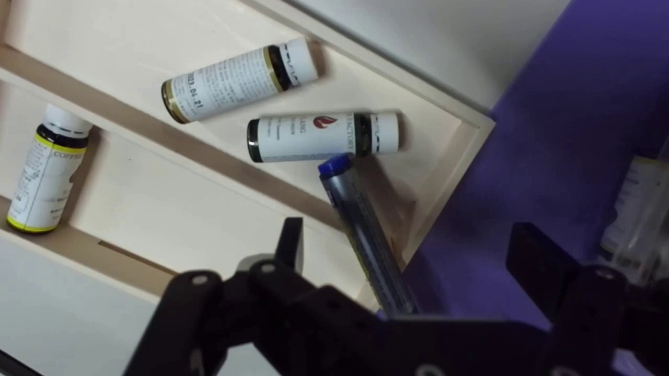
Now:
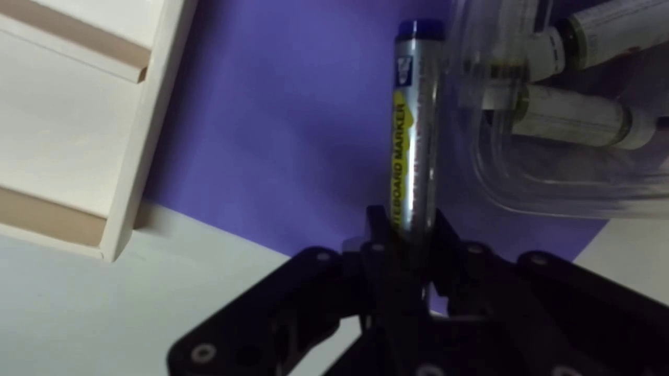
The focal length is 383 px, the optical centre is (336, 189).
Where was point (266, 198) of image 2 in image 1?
hidden
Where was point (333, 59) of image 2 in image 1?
hidden
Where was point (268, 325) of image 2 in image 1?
on the gripper
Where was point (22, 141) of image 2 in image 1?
hidden
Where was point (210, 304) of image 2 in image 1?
out of view
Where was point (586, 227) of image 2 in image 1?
out of view
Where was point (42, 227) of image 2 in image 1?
hidden
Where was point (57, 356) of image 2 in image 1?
out of view
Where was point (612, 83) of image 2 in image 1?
out of view
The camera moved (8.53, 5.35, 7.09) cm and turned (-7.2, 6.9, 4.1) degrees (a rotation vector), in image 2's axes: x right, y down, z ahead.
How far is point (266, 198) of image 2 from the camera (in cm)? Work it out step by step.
Match in image 1: hidden, so can't triangulate
Estimated depth ≈ 20.6 cm
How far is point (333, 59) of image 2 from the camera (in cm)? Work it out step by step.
Match in image 1: hidden, so can't triangulate
Estimated depth ≈ 17.8 cm
